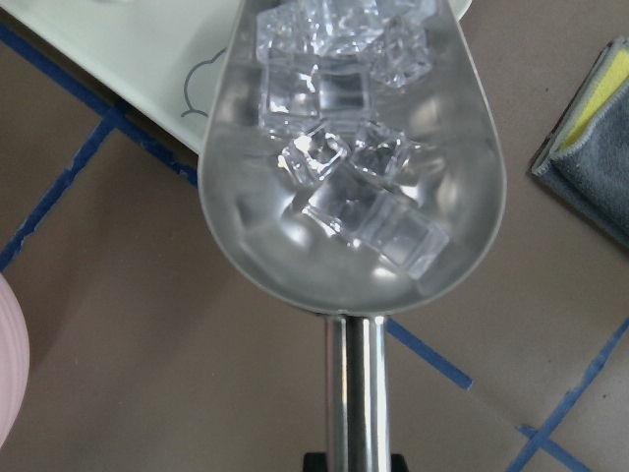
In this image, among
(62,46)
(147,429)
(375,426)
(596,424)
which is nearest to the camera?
(375,426)

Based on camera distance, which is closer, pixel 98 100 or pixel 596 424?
pixel 98 100

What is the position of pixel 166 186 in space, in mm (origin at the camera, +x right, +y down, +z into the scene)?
(-105, -34, 319)

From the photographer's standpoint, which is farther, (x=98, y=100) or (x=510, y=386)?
(x=510, y=386)

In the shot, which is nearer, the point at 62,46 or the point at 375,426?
the point at 375,426

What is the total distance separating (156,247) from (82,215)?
55mm

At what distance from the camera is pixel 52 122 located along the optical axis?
1.019 feet

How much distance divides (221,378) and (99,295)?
105 mm

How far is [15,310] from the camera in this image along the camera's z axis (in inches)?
10.54

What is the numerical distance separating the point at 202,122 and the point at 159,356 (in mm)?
170

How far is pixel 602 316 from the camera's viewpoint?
0.350m

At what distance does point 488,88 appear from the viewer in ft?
1.088

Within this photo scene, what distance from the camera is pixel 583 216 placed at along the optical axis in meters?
0.344

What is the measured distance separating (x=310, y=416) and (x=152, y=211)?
7.41 inches

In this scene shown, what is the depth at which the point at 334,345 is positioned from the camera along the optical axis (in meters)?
0.136

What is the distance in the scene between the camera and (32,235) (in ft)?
1.033

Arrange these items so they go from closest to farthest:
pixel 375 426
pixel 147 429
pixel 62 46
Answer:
pixel 375 426 < pixel 62 46 < pixel 147 429

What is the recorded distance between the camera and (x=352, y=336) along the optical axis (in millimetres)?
129

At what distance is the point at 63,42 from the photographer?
30.2 centimetres

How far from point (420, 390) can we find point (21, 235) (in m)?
0.308

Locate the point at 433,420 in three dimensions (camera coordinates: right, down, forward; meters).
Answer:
(0.090, 0.141, 0.346)

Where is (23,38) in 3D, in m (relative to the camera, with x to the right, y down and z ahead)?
(-0.198, -0.132, 0.305)

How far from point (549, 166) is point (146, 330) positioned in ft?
1.028
